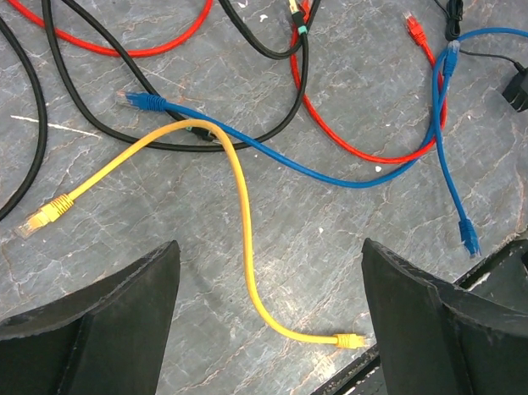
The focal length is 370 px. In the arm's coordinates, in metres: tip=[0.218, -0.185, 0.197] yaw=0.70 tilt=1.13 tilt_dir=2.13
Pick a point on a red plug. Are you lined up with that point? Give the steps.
Red plug: pixel (416, 31)
Going straight down, the gripper lands at: (212, 272)
Error right in the image ≈ 0.232 m
Error up in the image ≈ 0.287 m
Image right, in the arm's axes = (cos(yaw), sin(yaw)) = (cos(0.70), sin(0.70)) = (0.765, 0.644)
Image up, in the arm's axes = (-sin(yaw), cos(yaw)) = (-0.644, 0.765)
Move = error right × image right + error up × image up = 0.232 × (0.765, 0.644) + 0.287 × (-0.644, 0.765) = (-0.007, 0.369) m
New position = tip + move = (0.218, -0.185) + (-0.007, 0.369) = (0.211, 0.184) m
Length of the move = √((-0.007)² + 0.369²) = 0.369 m
Lined up (within 0.02 m)? 0.369 ≥ 0.02, so no
